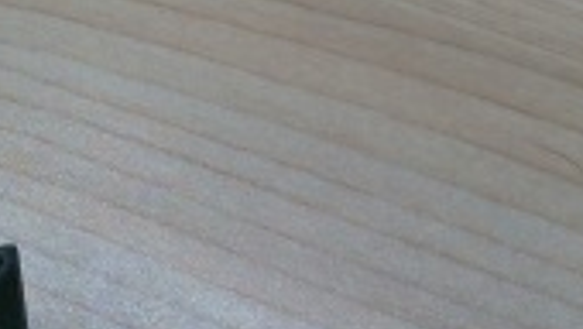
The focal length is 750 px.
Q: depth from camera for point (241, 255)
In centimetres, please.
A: 10.7
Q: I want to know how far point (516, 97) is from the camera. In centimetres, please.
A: 12.2
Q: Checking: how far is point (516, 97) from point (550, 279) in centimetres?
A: 3.2
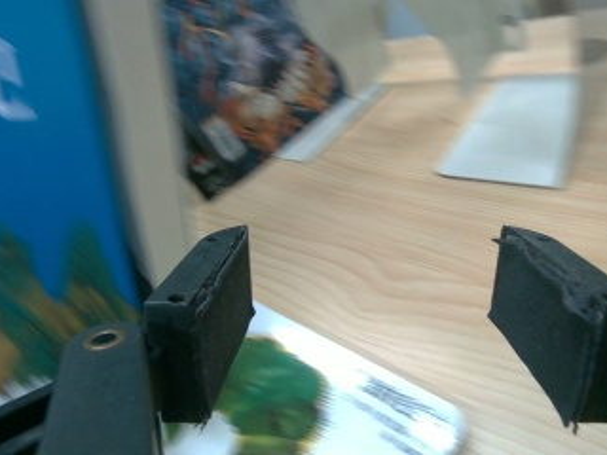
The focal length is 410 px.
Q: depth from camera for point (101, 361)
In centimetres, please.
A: 6.3
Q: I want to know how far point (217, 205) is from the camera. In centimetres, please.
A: 39.6
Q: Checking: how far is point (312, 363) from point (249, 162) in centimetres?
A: 25.1
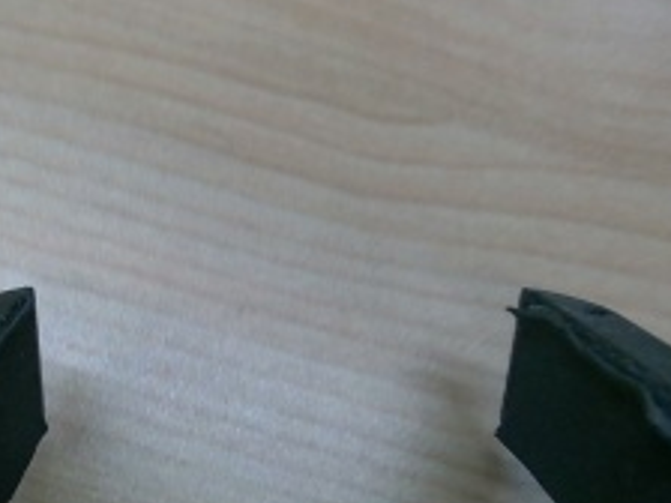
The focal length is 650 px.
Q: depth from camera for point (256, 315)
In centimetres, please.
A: 11.7
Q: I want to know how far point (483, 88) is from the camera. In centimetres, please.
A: 14.9
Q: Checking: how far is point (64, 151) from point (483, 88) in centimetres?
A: 9.0
